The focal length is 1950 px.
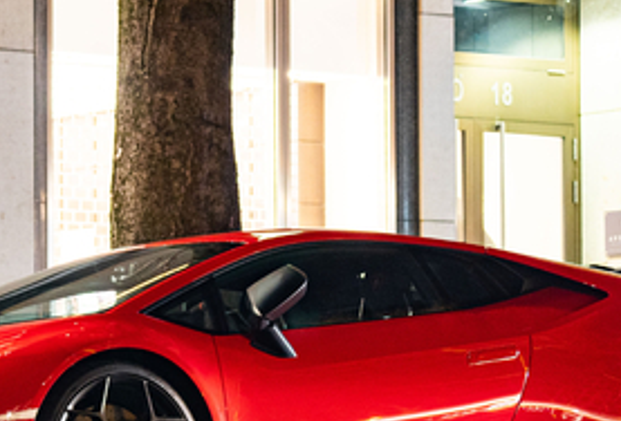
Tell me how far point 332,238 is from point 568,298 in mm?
983

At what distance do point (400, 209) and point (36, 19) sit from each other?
12.4ft

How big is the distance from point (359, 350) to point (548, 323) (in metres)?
0.86

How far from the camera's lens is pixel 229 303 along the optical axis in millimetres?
6952

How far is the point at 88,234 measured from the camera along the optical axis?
1567 centimetres

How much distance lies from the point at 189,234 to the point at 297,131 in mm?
6682

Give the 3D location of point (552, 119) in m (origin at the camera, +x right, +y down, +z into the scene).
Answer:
(2.39, -0.89, 19.47)

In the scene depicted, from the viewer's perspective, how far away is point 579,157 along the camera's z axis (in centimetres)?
1957

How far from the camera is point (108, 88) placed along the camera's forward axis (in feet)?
52.2

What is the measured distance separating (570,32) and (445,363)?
1277cm

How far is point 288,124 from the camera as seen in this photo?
55.0ft

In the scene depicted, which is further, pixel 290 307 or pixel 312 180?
pixel 312 180

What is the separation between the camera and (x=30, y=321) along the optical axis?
22.0 feet

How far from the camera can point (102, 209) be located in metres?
15.7

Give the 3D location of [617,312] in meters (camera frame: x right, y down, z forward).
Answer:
(1.19, 0.40, 7.65)

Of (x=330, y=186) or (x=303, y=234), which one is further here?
(x=330, y=186)

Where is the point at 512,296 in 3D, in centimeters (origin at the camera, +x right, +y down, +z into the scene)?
(78, 33, 756)

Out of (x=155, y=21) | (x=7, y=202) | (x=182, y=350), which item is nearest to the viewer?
(x=182, y=350)

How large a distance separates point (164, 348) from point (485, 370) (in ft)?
4.34

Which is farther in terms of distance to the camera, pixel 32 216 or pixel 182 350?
pixel 32 216

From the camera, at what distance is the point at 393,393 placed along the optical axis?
7.02 m

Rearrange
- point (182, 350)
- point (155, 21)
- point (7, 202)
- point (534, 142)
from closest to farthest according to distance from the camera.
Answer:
point (182, 350), point (155, 21), point (7, 202), point (534, 142)

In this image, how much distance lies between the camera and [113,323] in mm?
6548
